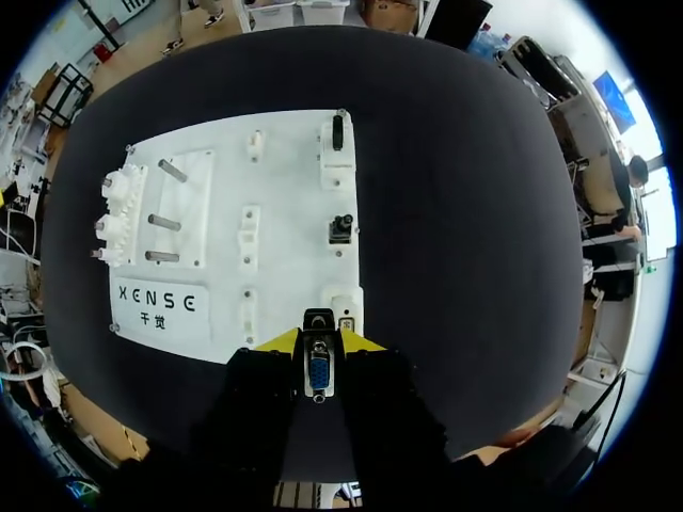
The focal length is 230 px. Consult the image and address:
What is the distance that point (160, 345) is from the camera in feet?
0.573

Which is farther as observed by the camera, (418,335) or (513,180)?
(513,180)

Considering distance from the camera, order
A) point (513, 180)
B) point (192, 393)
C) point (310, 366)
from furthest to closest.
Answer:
point (513, 180), point (192, 393), point (310, 366)

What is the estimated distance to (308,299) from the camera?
18.7 centimetres

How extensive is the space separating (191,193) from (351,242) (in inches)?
6.30

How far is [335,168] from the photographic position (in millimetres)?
176

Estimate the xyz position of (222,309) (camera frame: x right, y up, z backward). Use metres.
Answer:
(-0.096, -0.055, -0.183)

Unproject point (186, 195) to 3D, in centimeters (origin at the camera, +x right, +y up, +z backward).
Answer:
(-14.0, 5.3, -18.5)

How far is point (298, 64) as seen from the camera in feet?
0.719

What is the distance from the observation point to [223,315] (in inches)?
7.19

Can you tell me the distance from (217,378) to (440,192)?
0.975ft

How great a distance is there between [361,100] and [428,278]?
0.207 m

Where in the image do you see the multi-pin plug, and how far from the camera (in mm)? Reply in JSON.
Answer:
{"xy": [317, 373], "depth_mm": 96}

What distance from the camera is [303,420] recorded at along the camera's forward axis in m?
0.182

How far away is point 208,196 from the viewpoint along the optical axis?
0.627 ft

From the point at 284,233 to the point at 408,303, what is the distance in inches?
5.08

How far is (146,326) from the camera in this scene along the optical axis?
0.573 feet

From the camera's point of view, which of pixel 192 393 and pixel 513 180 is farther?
pixel 513 180
